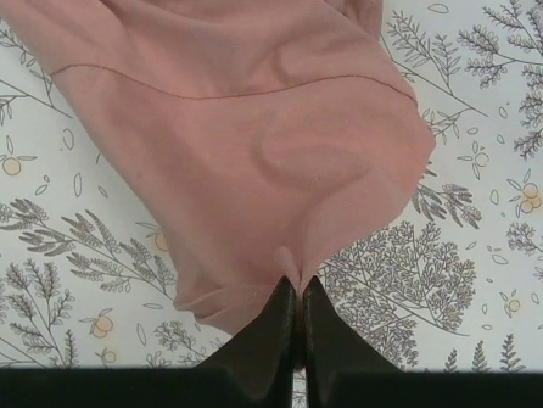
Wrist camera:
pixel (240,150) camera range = 9 in.
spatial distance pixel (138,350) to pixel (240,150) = 6 in.
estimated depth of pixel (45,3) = 9 in.
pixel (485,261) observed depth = 11 in.
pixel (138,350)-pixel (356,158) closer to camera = Pixel (356,158).
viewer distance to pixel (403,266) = 11 in.
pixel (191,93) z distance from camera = 9 in.
